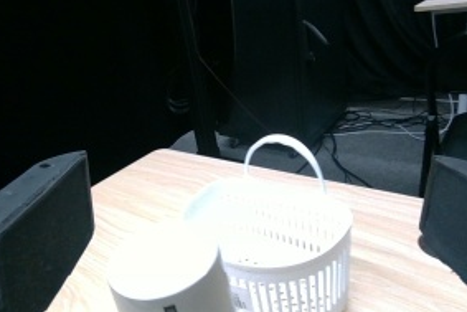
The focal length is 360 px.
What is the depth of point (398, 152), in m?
1.81
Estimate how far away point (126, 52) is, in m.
1.57
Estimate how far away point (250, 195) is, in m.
0.39
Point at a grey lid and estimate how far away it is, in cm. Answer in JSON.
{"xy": [174, 291], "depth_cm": 15.4}
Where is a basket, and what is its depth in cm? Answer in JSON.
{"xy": [286, 248], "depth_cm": 39.7}
